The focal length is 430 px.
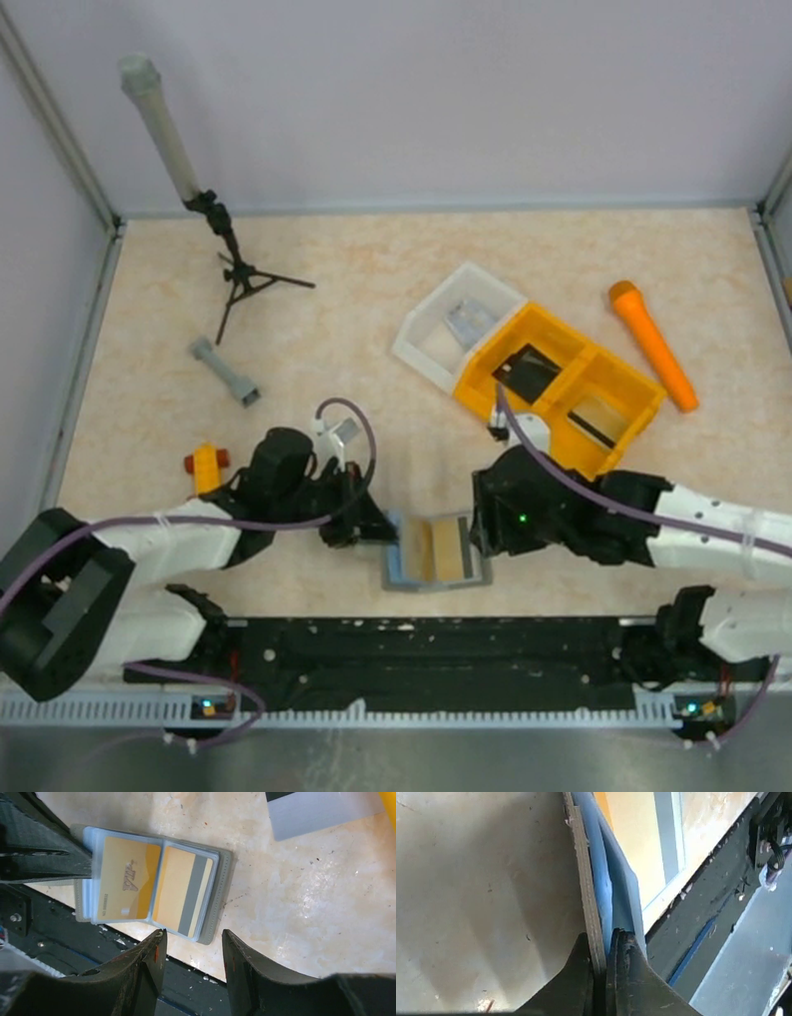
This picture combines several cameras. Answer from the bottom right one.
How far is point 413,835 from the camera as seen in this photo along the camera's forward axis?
121mm

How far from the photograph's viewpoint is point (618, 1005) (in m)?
0.088

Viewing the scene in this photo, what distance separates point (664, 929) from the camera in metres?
0.293

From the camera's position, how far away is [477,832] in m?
0.139

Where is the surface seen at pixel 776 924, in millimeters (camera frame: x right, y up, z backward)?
(271, -31, -631)

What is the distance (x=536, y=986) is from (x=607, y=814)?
0.081 m

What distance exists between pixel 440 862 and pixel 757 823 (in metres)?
0.321

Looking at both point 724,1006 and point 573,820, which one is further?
point 724,1006

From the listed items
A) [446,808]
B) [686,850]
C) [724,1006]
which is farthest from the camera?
[724,1006]

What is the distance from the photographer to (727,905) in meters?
0.385

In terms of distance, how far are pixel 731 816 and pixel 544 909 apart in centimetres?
22.2

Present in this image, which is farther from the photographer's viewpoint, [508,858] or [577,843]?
[508,858]

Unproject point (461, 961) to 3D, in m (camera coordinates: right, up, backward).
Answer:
(-0.046, -0.020, -0.152)

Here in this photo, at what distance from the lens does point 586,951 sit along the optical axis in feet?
0.409

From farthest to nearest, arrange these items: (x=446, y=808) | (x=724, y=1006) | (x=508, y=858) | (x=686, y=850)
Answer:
(x=724, y=1006)
(x=686, y=850)
(x=508, y=858)
(x=446, y=808)

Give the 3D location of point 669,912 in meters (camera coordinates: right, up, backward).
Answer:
(0.052, -0.006, -0.293)

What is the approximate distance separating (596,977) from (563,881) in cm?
8.4

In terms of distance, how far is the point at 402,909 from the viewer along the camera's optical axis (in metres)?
0.126

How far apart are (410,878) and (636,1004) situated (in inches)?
3.02

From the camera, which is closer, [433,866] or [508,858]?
[433,866]

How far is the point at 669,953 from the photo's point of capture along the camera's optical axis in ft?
1.025

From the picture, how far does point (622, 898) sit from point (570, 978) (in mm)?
35

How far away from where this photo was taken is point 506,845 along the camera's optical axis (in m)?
0.151
